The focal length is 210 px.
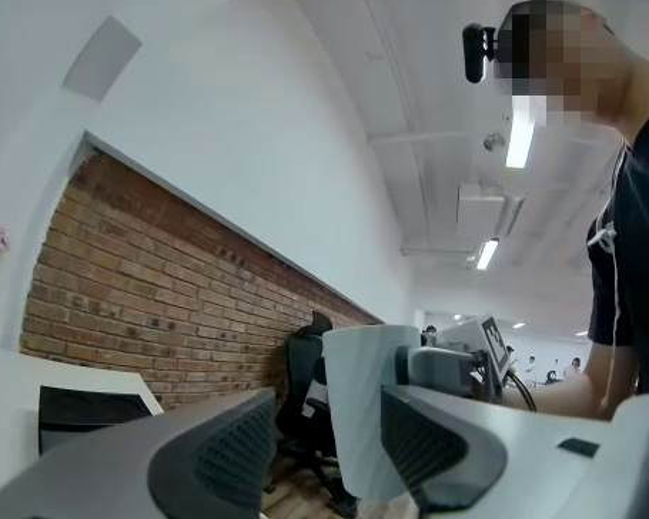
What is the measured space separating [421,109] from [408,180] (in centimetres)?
89.4

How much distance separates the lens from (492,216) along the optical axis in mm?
2077

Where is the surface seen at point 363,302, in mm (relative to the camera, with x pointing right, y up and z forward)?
(426, -477, 2309)

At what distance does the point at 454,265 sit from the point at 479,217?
2.48 m

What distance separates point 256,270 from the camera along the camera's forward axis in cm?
118.4

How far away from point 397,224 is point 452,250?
1.08m

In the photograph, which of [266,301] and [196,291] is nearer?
[196,291]

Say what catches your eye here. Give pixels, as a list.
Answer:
- cup (355, 411)

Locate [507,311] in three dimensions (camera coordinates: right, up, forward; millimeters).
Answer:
(3733, -961, 3500)

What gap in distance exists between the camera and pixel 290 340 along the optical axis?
1253mm

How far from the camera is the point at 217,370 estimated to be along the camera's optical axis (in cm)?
95.9

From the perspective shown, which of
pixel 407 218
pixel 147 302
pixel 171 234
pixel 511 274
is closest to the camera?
pixel 147 302

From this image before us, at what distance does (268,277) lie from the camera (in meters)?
1.27

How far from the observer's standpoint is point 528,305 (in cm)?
331.7

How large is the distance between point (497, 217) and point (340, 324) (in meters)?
2.16

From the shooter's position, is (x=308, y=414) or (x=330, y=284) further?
(x=330, y=284)

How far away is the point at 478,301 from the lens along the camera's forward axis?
12.635ft

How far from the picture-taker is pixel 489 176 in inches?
85.76
